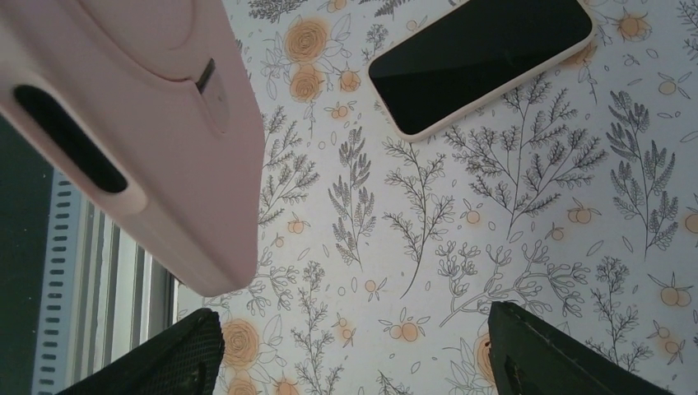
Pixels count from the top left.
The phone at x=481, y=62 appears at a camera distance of 0.251 m.
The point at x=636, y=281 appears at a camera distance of 0.220 m.
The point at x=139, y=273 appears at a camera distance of 0.318 m.
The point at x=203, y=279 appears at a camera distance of 0.078 m.
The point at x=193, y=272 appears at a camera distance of 0.075 m.
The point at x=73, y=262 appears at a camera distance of 0.336 m.
